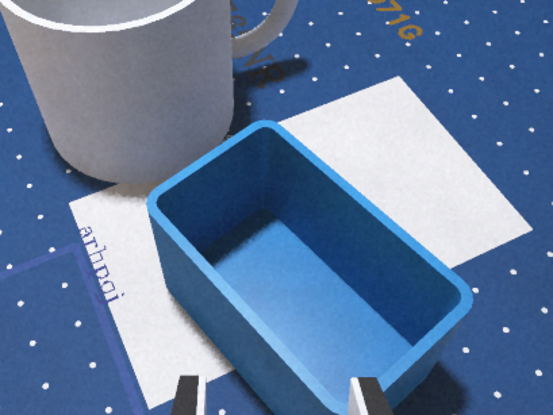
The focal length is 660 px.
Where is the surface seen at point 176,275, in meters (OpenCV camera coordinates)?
(-0.036, 0.024, 0.235)

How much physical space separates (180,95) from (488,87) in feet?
0.523

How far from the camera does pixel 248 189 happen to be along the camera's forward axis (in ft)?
0.860

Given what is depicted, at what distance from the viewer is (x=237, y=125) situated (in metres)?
0.311

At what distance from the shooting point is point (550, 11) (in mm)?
359

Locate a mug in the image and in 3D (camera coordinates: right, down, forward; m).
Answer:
(146, 68), at (-0.047, -0.051, 0.235)

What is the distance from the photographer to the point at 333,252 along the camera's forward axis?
25.6 cm

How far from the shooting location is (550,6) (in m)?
0.362

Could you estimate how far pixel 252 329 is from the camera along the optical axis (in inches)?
7.74

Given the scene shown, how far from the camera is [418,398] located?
0.799ft

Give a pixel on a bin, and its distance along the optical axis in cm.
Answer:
(302, 281), 26.4 cm

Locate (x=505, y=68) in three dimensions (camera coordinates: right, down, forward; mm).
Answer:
(113, -70, 335)

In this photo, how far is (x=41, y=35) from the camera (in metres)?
0.222
